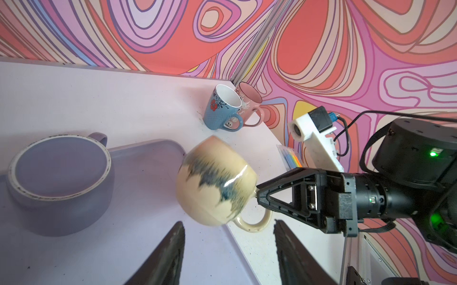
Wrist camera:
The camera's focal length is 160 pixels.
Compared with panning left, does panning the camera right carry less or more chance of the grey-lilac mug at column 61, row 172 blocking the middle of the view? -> less
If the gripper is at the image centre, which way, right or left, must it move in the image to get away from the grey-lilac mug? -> right
